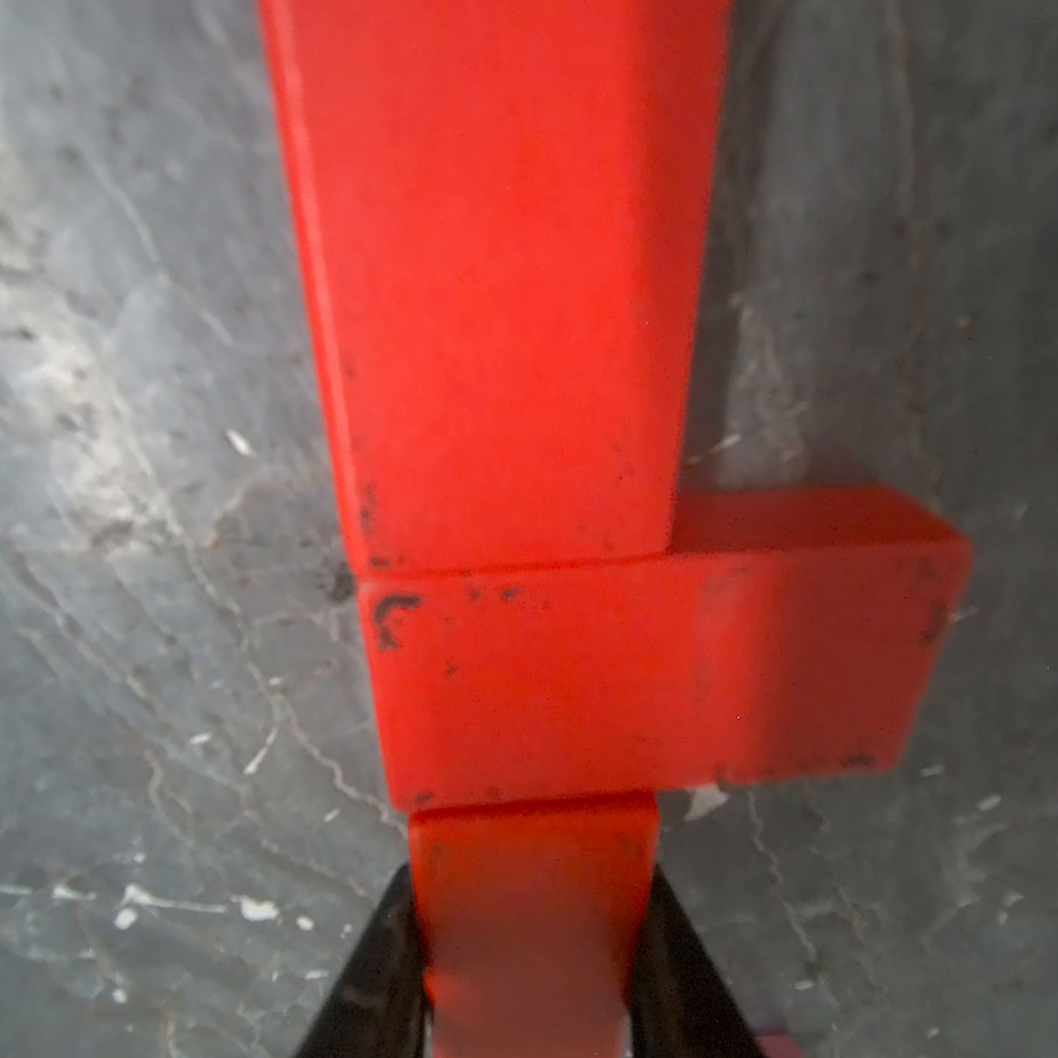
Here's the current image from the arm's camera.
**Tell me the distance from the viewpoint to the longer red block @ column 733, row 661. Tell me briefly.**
Looks like 6.6 cm.

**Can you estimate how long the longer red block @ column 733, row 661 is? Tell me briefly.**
6.1 cm or so.

